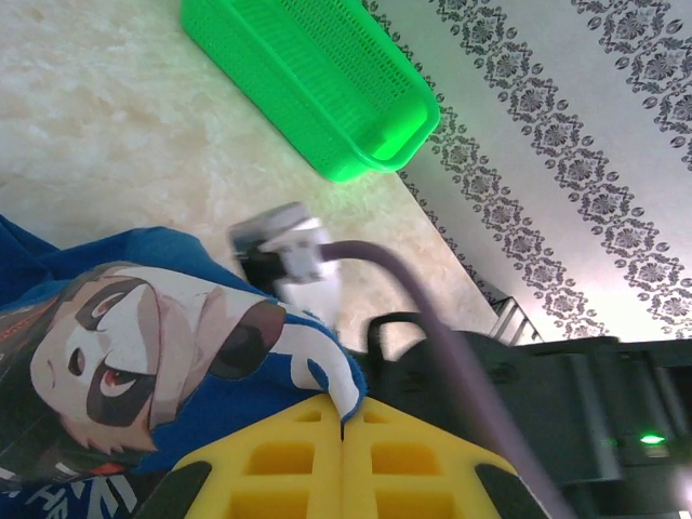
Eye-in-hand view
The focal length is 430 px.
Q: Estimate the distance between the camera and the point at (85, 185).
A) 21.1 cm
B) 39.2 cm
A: B
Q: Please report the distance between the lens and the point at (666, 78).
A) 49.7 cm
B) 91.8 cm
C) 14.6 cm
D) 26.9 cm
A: A
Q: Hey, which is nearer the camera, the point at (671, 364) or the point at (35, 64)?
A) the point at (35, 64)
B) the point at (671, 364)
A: B
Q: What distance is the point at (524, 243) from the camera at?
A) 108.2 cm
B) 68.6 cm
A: B
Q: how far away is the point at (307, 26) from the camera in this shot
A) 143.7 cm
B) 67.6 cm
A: B
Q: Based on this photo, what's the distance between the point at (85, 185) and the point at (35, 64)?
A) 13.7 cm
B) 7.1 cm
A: A
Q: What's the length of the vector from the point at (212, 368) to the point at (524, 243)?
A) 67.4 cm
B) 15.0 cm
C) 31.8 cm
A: A
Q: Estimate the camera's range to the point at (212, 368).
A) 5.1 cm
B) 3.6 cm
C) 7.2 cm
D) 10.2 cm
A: D
